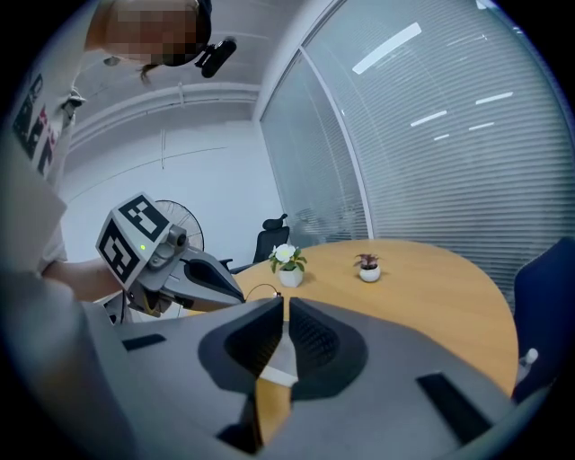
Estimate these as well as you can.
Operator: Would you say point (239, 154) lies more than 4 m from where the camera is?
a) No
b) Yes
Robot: a)
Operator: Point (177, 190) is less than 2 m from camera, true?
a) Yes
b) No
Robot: a)
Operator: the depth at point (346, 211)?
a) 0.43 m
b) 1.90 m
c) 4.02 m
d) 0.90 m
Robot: d)
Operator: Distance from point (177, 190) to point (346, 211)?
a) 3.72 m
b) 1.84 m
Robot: b)
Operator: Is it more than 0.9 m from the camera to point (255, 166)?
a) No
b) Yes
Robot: b)
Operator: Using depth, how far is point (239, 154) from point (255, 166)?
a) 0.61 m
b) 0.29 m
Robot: b)
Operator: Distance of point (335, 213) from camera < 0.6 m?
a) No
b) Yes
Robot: a)
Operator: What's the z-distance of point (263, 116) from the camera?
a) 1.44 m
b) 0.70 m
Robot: a)
